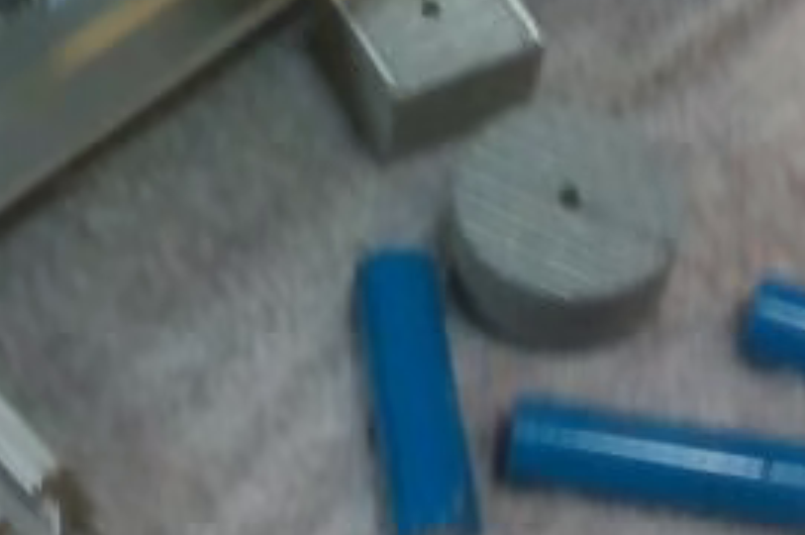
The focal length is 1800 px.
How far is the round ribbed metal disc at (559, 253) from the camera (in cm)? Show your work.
Physical size ≈ 5.0 cm
Opposite edges: (546, 346), (581, 111)
Size in pixels = sqrt((581 - 546)^2 + (346 - 111)^2) = 238 px
Distance = focal length * physical size / size in pixels = 1800 * 5.0 / 238 = 37.8 cm
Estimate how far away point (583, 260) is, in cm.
36.3
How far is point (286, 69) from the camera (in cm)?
42.2
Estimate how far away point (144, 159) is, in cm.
41.1
